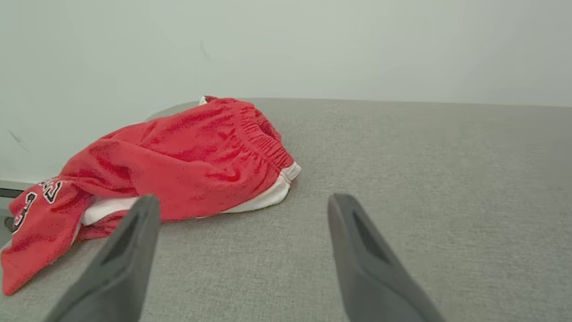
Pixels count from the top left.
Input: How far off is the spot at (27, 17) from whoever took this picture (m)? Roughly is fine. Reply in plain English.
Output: Close to 0.73 m.
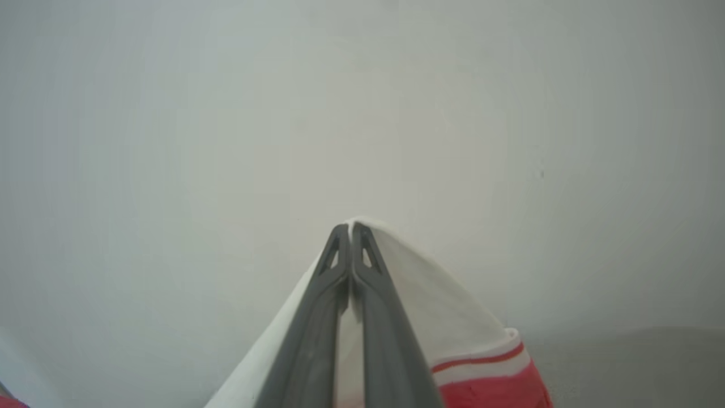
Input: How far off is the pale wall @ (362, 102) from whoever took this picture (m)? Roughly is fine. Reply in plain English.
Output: Close to 0.42 m.
